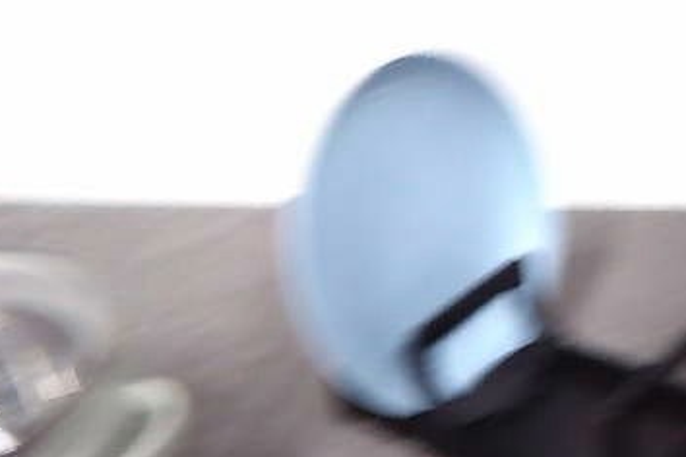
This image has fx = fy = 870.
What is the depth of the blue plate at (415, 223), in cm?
49.7
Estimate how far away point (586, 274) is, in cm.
65.2
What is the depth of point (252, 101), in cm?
79.5
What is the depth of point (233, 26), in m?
0.761
